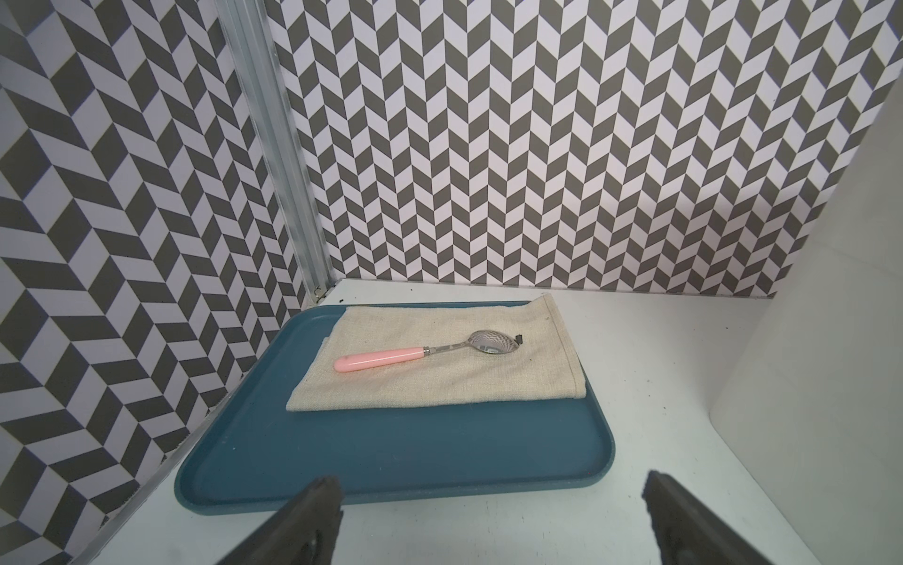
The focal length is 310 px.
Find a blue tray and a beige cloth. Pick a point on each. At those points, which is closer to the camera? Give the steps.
Blue tray: at (487, 448), depth ~ 25.0 cm
Beige cloth: at (462, 375), depth ~ 29.6 cm
Comparison: 25.0 < 29.6
Closer: blue tray
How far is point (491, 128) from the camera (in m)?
0.410
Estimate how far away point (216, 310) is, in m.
0.341
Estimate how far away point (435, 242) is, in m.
0.488
